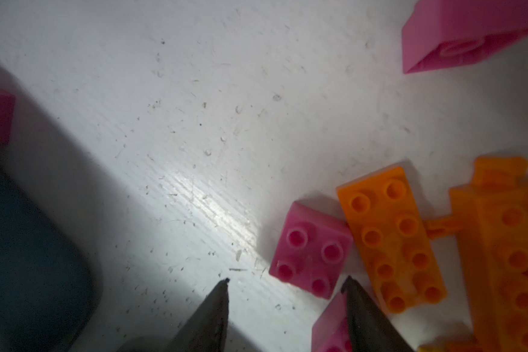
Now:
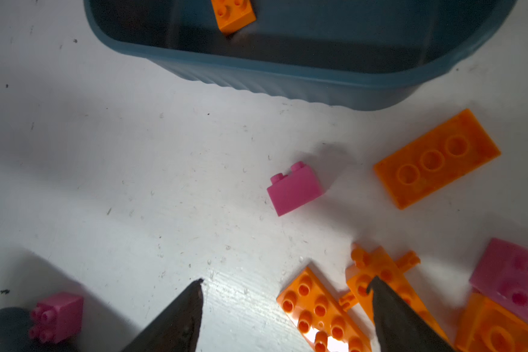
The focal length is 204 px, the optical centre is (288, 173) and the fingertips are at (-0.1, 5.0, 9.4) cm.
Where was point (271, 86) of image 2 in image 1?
out of view
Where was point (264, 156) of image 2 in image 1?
out of view
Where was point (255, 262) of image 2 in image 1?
[315, 132]
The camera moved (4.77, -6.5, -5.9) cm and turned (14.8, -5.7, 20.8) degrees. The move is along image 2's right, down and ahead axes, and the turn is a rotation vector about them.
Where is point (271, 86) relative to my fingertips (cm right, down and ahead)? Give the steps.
Same point in image 1: out of view, so can't triangulate
Estimated depth ≈ 13.6 cm
Right of the camera ≈ -1.1 cm
Down from the camera ≈ -5.5 cm
Offset = (right, down, depth) − fingertips = (-1.1, -5.5, 13.6) − (-0.1, 5.0, 9.4) = (-1.0, -10.5, 4.2) cm
Between the fingers? no
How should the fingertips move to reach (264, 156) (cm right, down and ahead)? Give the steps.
Same point in image 1: out of view, so can't triangulate
Estimated depth ≈ 16.8 cm
Right of the camera = (x − centre x) × depth / focal length = (264 − 288) × 16.8 / 204 = -2.0 cm
Down from the camera = (y − centre y) × depth / focal length = (156 − 173) × 16.8 / 204 = -1.4 cm
Offset = (right, down, depth) − fingertips = (-2.0, -1.4, 16.8) − (-0.1, 5.0, 9.4) = (-1.9, -6.4, 7.4) cm
Between the fingers? no
